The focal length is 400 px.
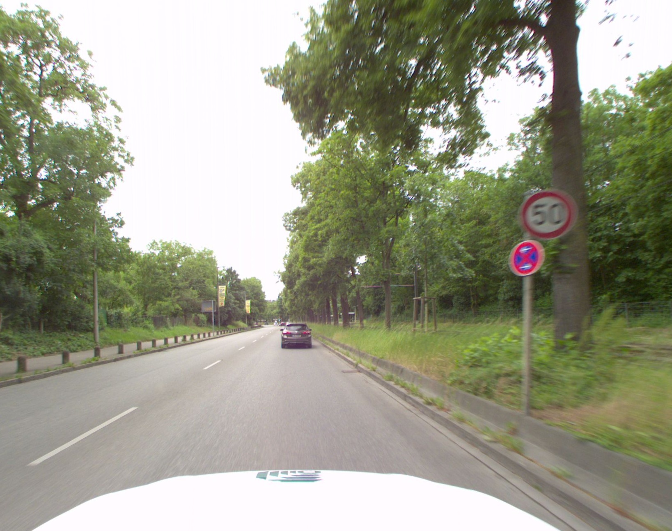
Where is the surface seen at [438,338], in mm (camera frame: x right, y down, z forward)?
(2273, 1677, 9400)

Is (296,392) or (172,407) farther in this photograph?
(296,392)

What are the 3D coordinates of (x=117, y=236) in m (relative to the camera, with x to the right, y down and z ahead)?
(-15.46, -2.04, 26.72)

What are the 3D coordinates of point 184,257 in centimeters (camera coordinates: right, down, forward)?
(-2847, -158, 7160)

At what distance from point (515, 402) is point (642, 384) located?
1.61 metres

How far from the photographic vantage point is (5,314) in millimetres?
17677

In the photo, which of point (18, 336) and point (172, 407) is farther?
point (18, 336)

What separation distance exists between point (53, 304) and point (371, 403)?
2097 centimetres

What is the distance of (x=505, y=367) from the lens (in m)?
6.29

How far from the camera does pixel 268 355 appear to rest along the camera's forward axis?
58.1 ft

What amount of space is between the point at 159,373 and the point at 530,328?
983 cm

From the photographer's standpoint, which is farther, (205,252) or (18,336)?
(205,252)

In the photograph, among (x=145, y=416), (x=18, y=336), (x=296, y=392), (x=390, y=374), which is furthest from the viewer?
(x=18, y=336)

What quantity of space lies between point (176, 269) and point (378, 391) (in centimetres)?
6489

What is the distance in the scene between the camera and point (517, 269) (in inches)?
211

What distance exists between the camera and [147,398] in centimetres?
713

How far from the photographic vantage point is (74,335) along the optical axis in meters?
21.9

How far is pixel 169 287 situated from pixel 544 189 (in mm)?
50558

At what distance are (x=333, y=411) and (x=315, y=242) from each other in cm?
2152

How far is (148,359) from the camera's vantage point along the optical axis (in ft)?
53.6

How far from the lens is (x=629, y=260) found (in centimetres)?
2419

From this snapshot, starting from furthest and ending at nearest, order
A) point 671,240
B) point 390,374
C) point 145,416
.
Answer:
point 671,240, point 390,374, point 145,416

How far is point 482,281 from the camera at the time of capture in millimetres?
39293
